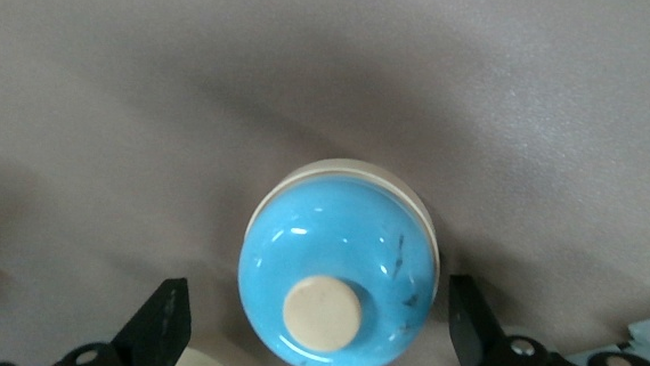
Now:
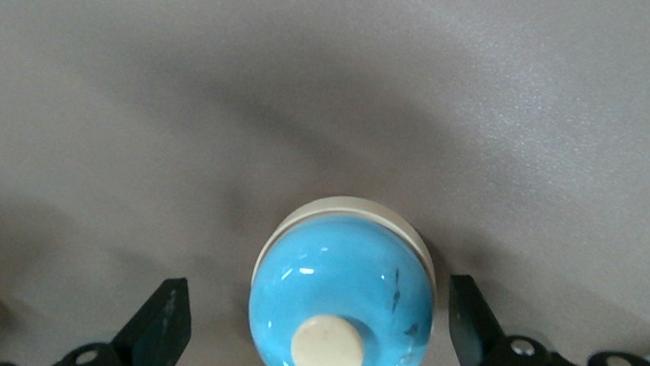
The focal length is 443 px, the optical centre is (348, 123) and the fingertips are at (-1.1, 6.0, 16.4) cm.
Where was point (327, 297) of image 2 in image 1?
[323, 258]
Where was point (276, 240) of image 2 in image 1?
[267, 203]
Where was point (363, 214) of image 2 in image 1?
[362, 175]
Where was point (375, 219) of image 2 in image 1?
[376, 181]
